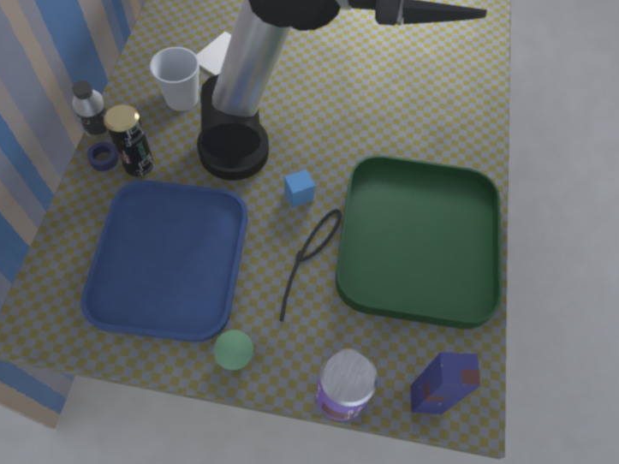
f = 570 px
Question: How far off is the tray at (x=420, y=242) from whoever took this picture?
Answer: 94.5cm

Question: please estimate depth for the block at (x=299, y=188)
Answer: 93.2cm

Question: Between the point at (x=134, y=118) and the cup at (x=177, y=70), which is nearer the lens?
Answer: the point at (x=134, y=118)

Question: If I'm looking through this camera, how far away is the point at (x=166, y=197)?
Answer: 96.3cm

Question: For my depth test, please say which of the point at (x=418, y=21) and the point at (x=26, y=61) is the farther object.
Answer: the point at (x=26, y=61)

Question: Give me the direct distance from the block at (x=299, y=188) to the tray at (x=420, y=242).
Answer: 22.2cm

